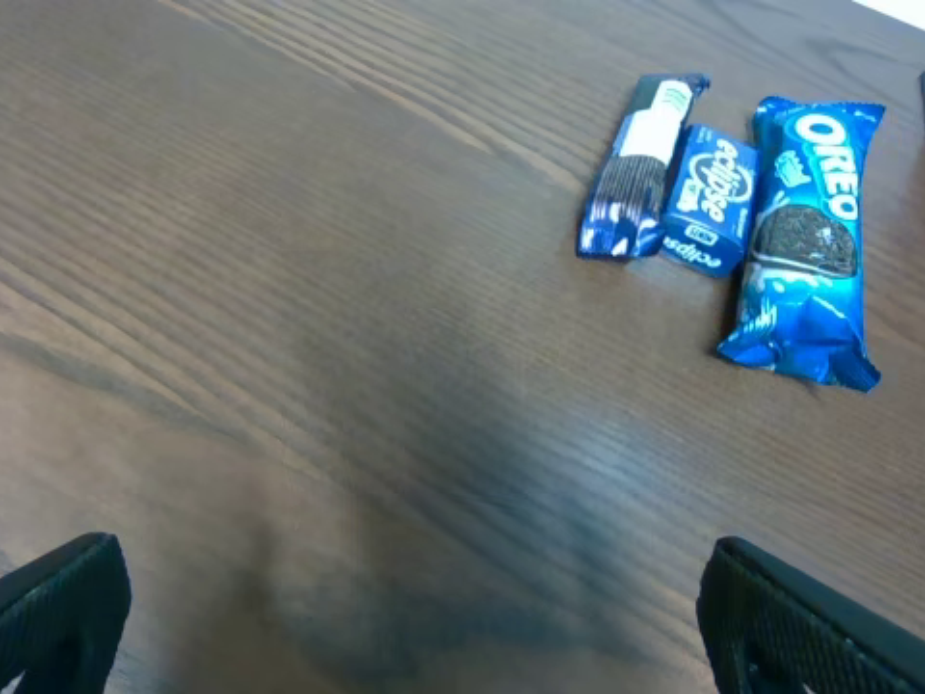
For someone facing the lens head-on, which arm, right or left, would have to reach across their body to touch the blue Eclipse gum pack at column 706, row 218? right
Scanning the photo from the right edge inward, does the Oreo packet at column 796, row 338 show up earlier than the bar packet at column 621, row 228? yes
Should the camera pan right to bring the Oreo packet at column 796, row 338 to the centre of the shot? yes
